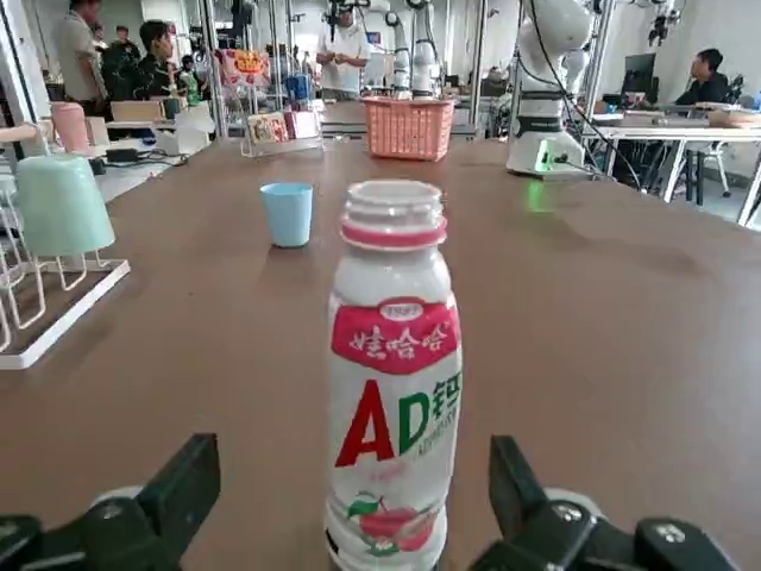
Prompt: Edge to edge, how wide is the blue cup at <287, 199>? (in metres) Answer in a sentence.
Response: Measured across, the blue cup at <287, 199> comes to 0.061 metres.

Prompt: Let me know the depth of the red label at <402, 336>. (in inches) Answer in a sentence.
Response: Seen from the camera, the red label at <402, 336> lies at a depth of 6.6 inches.

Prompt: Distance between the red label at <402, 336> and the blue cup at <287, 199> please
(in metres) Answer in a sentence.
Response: The red label at <402, 336> and the blue cup at <287, 199> sit about 0.522 metres from each other.

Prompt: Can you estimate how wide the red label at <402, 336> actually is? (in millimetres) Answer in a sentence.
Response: The estimated width of the red label at <402, 336> is 29 millimetres.

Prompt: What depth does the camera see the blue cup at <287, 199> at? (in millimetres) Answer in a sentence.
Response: The blue cup at <287, 199> has a depth from the camera of 649 millimetres.

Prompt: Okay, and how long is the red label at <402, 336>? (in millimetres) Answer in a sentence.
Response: The actual length of the red label at <402, 336> is close to 50 millimetres.

